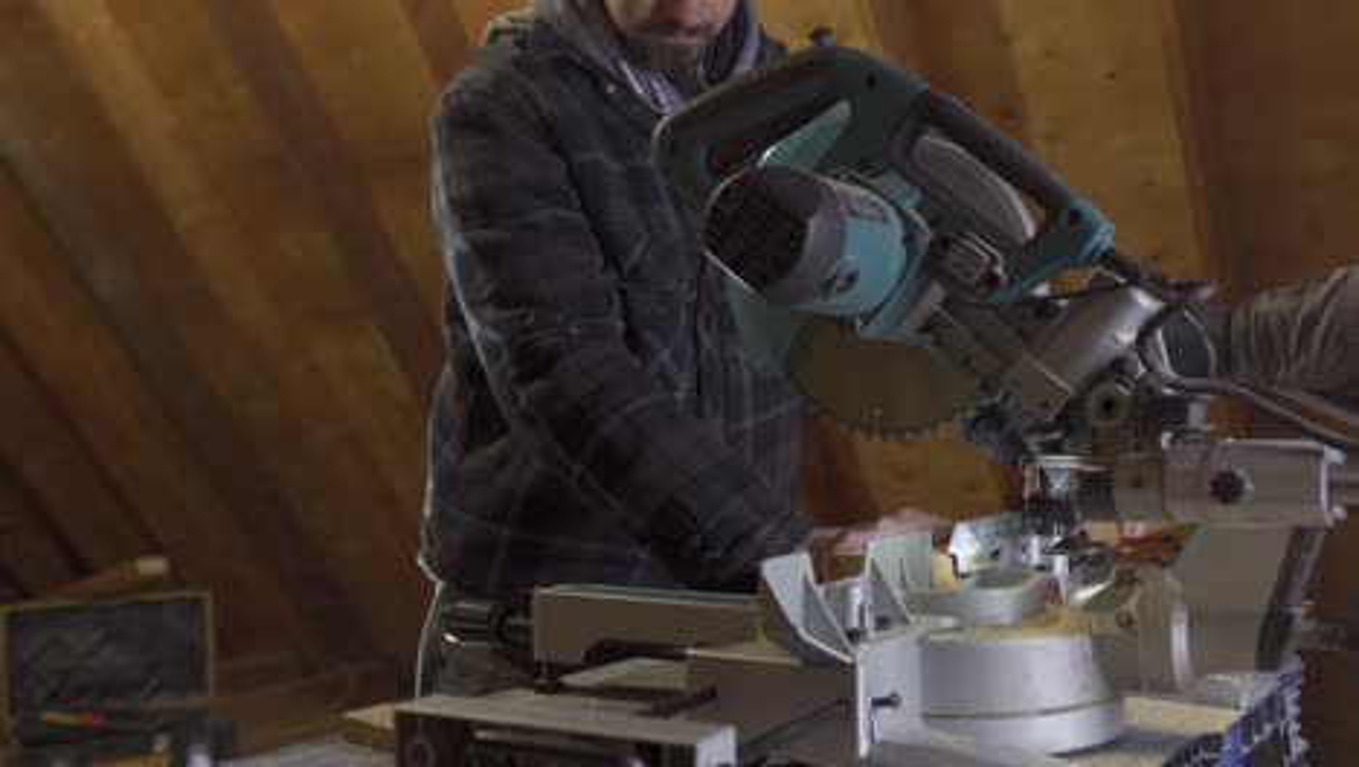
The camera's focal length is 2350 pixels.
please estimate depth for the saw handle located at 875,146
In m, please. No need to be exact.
Around 1.9 m.
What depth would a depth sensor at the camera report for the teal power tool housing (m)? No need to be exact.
Around 1.8 m.
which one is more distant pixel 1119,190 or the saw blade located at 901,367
Pixel 1119,190.
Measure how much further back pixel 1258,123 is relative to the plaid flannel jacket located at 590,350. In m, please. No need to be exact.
Around 0.9 m.
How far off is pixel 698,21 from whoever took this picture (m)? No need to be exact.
Around 2.4 m.
